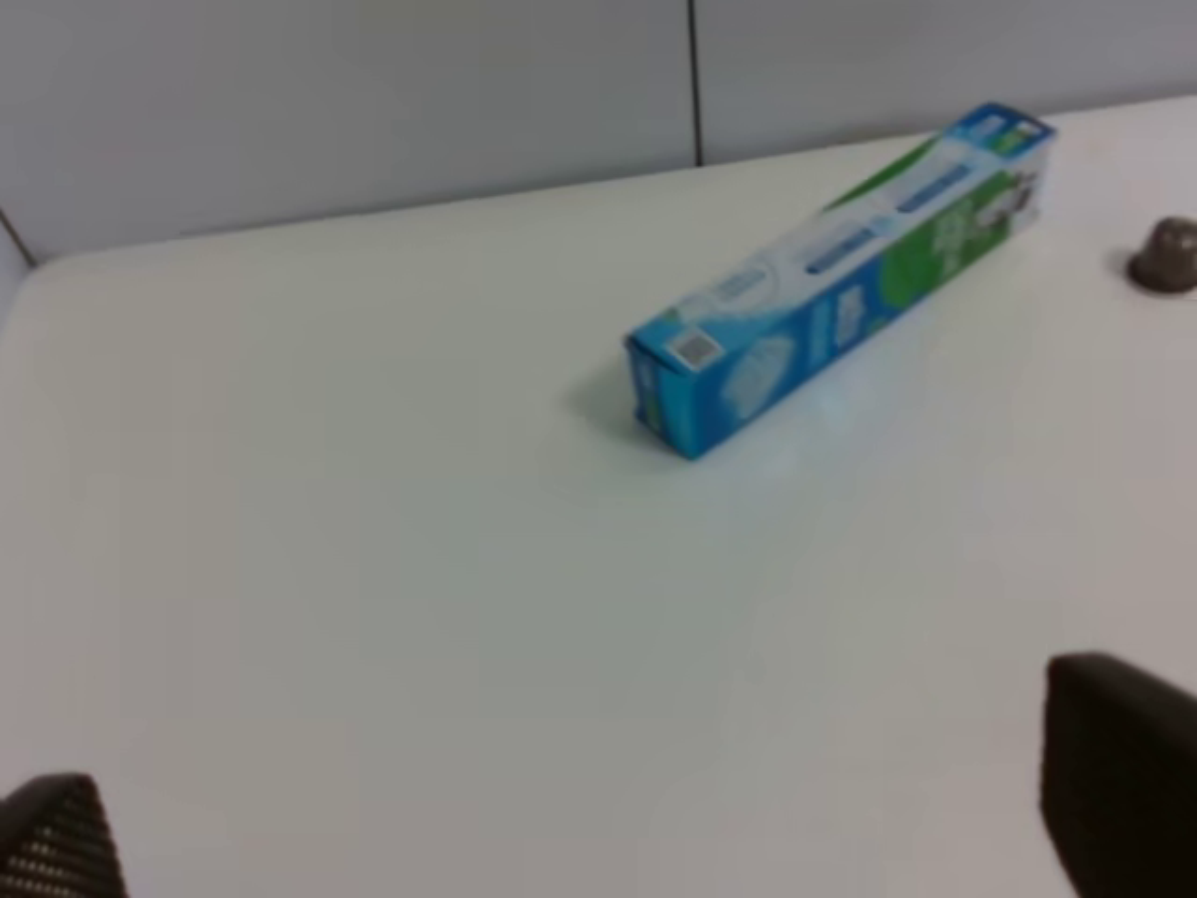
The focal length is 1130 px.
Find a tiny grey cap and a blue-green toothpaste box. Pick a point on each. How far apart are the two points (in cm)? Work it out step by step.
Tiny grey cap: at (1169, 255), depth ≈ 54.8 cm
Blue-green toothpaste box: at (842, 272), depth ≈ 51.0 cm
Gap in the image plane ≈ 16.4 cm
Depth gap = 54.8 − 51.0 = 3.8 cm
Total distance = √(gap in the image plane² + depth gap²) = √(16.4² + 3.8²) = 16.8 cm
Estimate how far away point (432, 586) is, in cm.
48.5
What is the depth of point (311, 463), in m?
0.541
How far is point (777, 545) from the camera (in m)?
0.483
